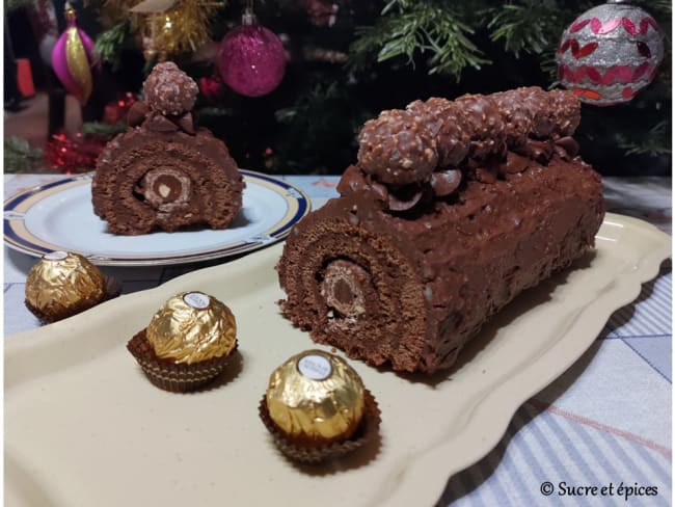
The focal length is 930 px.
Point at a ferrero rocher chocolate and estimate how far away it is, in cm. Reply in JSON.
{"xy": [186, 342], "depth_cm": 38.1}
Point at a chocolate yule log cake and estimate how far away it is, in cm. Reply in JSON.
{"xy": [442, 224], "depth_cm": 38.7}
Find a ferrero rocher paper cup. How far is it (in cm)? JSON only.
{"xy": [318, 407], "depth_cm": 34.7}
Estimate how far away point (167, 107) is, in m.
0.493
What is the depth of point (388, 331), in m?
0.399
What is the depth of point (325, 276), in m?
0.415
